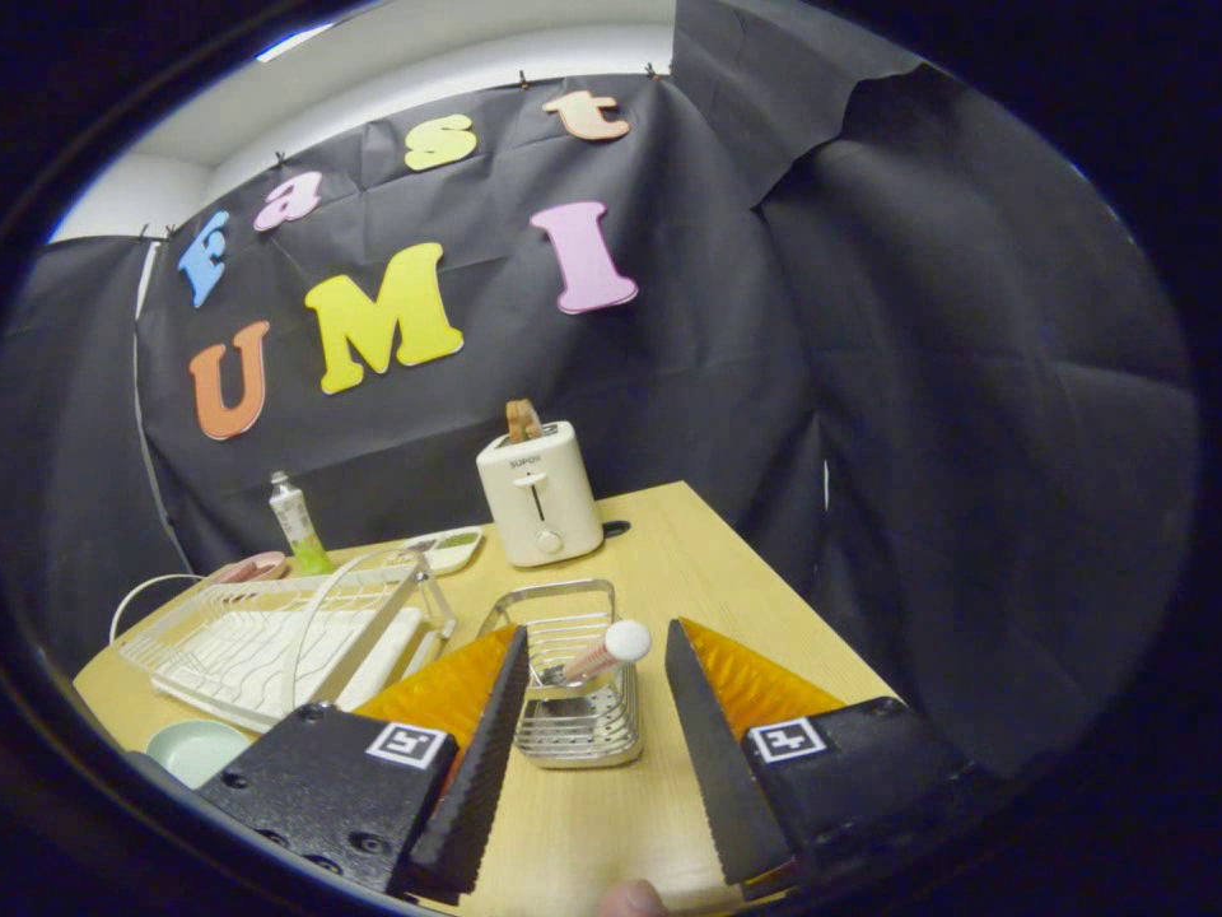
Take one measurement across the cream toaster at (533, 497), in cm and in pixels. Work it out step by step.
Actual span ≈ 11.8 cm
Edge pixels: (490, 510), (588, 482)
Span in pixels = √((588 - 490)² + (510 - 482)²) = 102 px
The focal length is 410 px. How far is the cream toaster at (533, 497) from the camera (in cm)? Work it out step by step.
Distance from the camera = focal length · actual span / span in pixels = 410 · 11.8 / 102 = 47.4 cm
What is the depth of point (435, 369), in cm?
74.5
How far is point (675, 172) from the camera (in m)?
0.694
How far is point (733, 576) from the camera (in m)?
0.346
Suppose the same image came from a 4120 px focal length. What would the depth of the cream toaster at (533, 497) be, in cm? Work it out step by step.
Distance from the camera = focal length · actual span / span in pixels = 4120 · 11.8 / 102 = 476.6 cm
